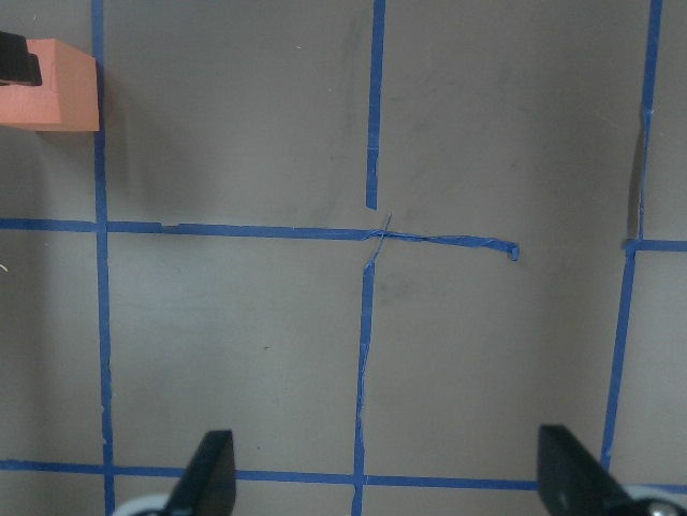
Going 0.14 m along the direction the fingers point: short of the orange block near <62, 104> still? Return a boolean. True
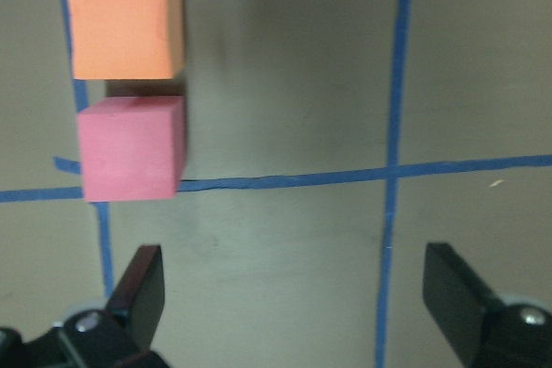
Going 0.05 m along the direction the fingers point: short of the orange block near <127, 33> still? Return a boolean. True
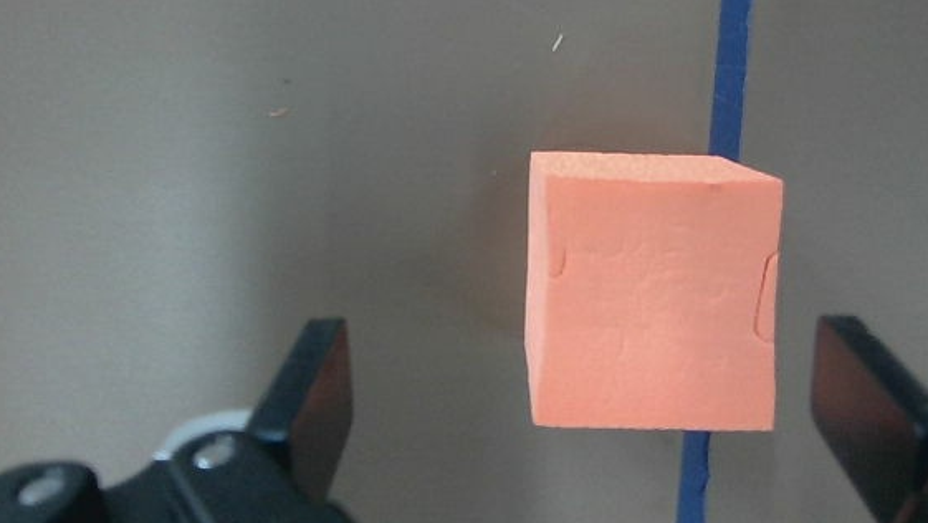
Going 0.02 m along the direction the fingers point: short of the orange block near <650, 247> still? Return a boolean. True
